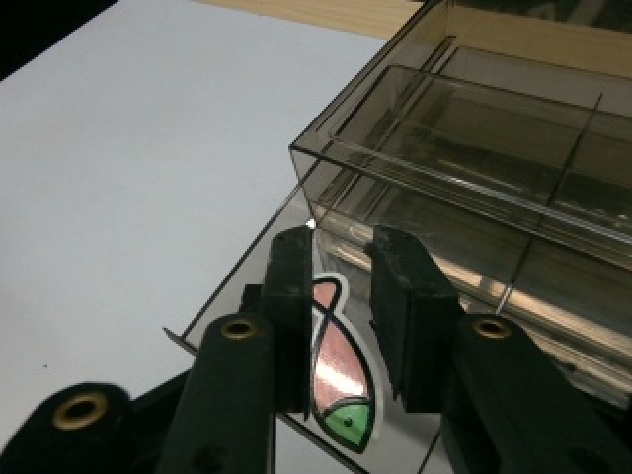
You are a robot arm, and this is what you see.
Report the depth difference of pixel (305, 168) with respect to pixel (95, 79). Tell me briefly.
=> -9.8 inches, approximately.
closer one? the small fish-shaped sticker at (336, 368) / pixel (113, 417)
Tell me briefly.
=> Pixel (113, 417) is nearer the lens.
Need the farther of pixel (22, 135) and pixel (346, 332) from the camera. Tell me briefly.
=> Pixel (22, 135) is deeper.
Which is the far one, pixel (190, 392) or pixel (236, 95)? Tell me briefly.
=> Pixel (236, 95) is farther.
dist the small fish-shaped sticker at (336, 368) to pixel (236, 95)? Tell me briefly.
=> 10.8 inches or so.
